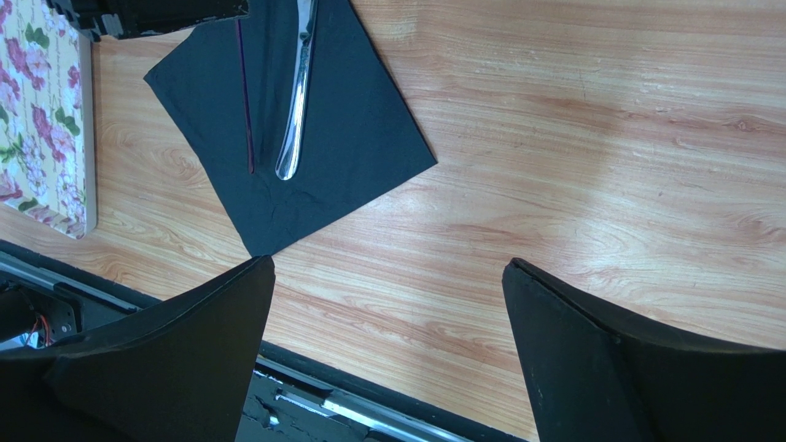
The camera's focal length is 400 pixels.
Prompt: How distant is the silver utensil at (290, 135) from the gripper fingertips? [centimetres] Don't use digits.
Response: Twenty-one centimetres.

Prompt: does the gripper's pointing line pass within 3.7 centimetres of the dark napkin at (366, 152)
True or false?
Response: False.

Prompt: find the forward offset of the dark napkin from the fingertips along the gripper's axis
[centimetres] Don't use digits.
Response: Fifteen centimetres.

